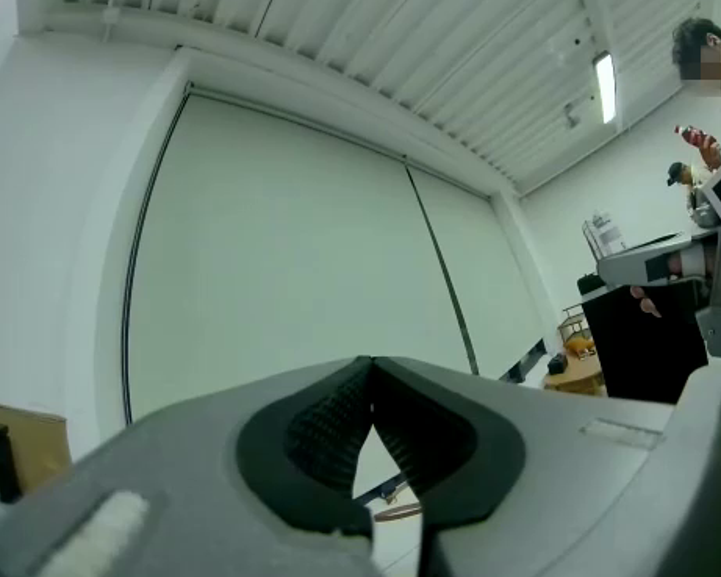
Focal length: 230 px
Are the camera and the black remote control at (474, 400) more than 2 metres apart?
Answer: I don't see a black remote control.
Give a pixel on a pale panel, and its distance along the optical axis in meters.
Answer: (285, 257), 0.97 metres
